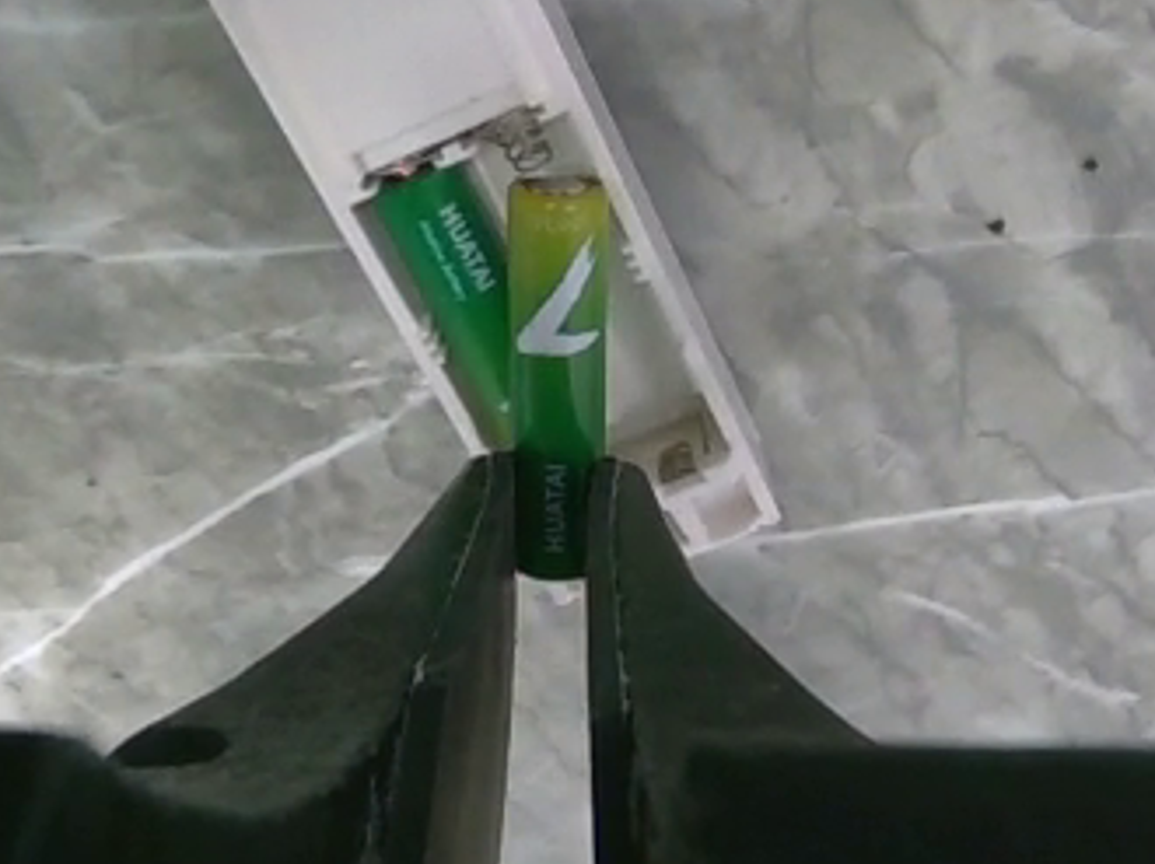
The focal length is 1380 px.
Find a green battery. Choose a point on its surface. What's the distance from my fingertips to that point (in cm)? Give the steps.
Where the fingertips would meet: pixel (542, 464), depth ≈ 14.9 cm
Green battery: pixel (554, 215), depth ≈ 13.6 cm
Ahead = object depth - fingertip depth = 13.6 - 14.9 = -1.3 cm
Right of the fingertips ≈ 0.2 cm
Down from the fingertips ≈ -2.6 cm
Distance = √(ahead² + right² + down²) = √((-1.3)² + 0.2² + (-2.6)²) = 2.9 cm
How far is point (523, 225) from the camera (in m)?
0.14
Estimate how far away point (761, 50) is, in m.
0.16
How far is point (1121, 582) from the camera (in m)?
0.20
